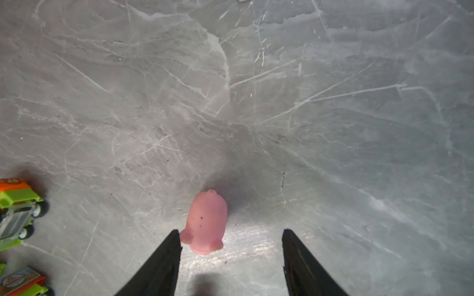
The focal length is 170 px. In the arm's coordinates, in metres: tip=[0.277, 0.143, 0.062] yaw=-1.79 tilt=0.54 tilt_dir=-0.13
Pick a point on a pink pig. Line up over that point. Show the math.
Pink pig: pixel (201, 234)
Going straight down, the gripper lands at: (235, 210)
Offset right in the picture ≈ -0.024 m
Offset up in the picture ≈ -0.008 m
Picture right, in the arm's axes = (cos(yaw), sin(yaw)) = (cos(-1.79), sin(-1.79)) = (-0.217, -0.976)
Picture up, in the arm's axes = (-sin(yaw), cos(yaw)) = (0.976, -0.217)
Move = offset right × picture right + offset up × picture up = -0.024 × (-0.217, -0.976) + (-0.008) × (0.976, -0.217) = (-0.003, 0.025) m
Goal = tip + move = (0.277, 0.143) + (-0.003, 0.025) = (0.274, 0.168) m
Distance to move = √((-0.003)² + 0.025²) = 0.025 m
Lined up already (within 0.02 m)? 0.025 ≥ 0.02, so no
